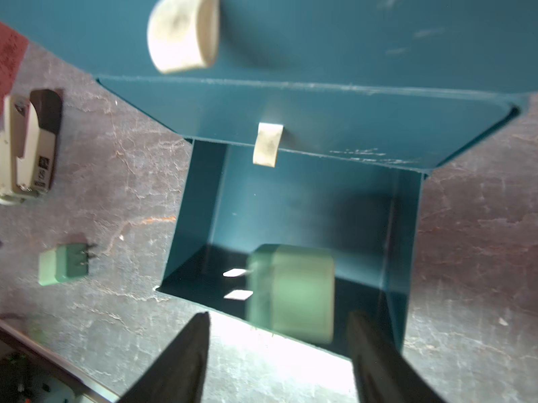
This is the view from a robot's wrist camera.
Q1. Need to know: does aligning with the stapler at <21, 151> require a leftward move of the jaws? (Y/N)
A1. Y.

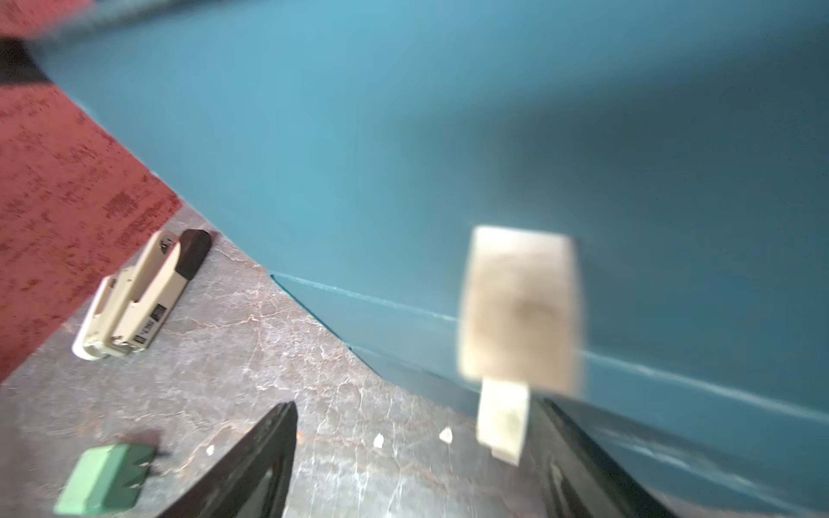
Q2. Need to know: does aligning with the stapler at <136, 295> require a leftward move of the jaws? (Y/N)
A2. Y.

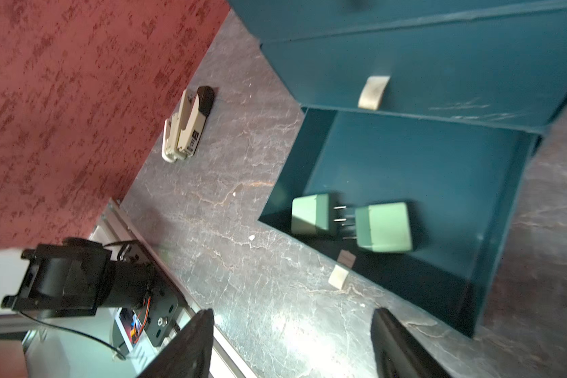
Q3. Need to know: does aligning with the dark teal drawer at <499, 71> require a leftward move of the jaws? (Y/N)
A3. N.

